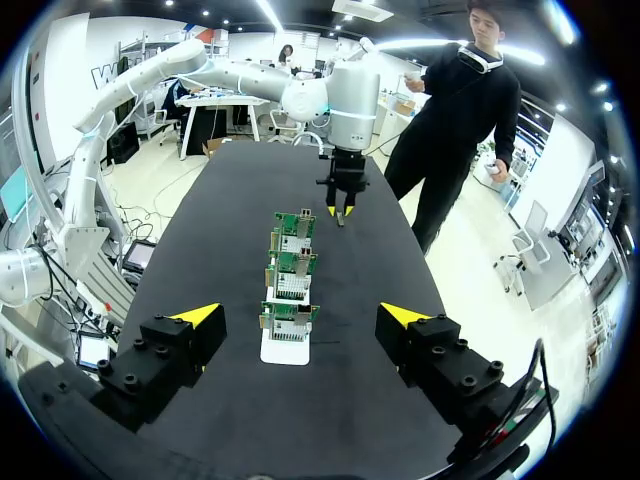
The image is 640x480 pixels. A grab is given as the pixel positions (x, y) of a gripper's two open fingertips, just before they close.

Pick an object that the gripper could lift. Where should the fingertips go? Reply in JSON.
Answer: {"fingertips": [[253, 304], [325, 320]]}

